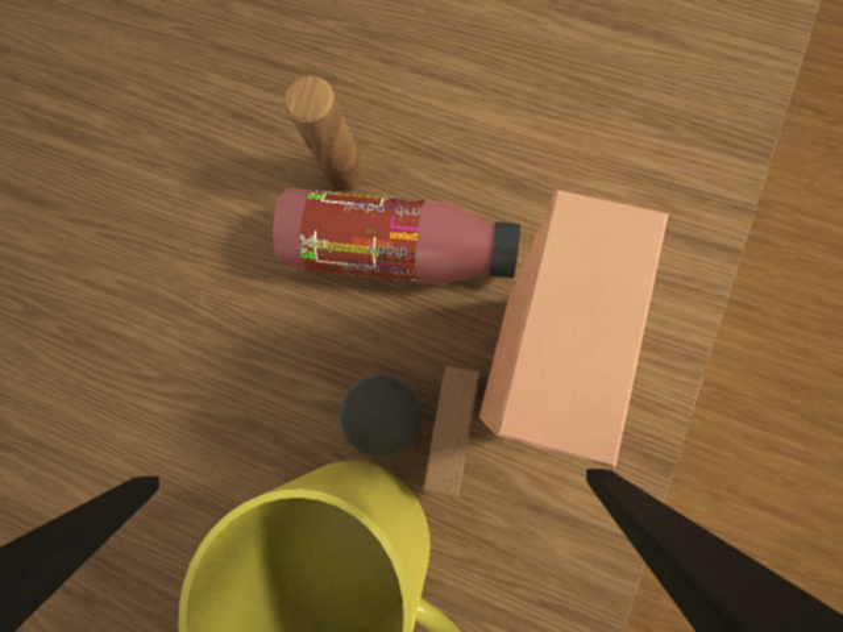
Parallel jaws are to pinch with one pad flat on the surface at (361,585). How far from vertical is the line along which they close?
0 deg

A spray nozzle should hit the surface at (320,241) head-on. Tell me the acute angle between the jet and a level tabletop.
60 deg

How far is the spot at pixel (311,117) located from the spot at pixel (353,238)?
0.06 m

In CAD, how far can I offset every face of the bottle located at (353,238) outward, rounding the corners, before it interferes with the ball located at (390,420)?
0.05 m

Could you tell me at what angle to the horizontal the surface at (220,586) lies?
90 deg

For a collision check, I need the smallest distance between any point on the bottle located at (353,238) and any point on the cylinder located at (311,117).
0.01 m

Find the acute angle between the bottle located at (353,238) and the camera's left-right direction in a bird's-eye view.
7 deg

